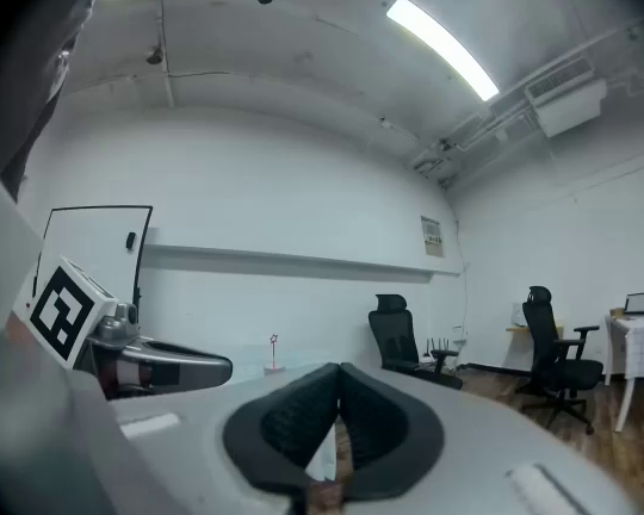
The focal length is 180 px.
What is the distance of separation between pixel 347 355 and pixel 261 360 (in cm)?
93.2

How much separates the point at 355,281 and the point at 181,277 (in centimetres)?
155.5

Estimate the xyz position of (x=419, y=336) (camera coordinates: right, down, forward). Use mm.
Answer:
(1192, 972, 1899)

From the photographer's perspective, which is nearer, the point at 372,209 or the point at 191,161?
the point at 191,161

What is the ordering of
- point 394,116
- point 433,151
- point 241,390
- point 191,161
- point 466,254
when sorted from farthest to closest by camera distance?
1. point 466,254
2. point 433,151
3. point 394,116
4. point 191,161
5. point 241,390

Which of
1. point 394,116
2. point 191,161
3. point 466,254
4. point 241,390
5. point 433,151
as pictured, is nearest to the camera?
point 241,390

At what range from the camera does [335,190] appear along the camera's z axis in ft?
5.837

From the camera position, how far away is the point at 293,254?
1.462 meters

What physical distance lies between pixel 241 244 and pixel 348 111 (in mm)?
1792

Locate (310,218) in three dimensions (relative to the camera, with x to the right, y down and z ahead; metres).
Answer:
(-0.102, -0.345, 1.597)

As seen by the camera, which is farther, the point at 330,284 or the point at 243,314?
the point at 330,284

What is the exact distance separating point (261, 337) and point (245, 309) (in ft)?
0.879

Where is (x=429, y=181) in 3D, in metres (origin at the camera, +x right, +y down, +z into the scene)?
(1.708, -1.263, 2.524)

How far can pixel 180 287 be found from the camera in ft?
4.035

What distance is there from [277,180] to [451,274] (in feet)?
8.284

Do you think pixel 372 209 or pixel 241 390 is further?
pixel 372 209

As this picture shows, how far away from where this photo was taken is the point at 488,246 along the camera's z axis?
1.895m

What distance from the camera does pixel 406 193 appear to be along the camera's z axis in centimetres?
218.8

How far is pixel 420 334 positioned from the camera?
1.915 meters

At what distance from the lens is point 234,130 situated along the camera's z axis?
1.552m

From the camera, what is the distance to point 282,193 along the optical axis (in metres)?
1.562

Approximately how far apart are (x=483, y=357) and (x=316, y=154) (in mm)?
3311

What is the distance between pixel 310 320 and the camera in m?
1.530
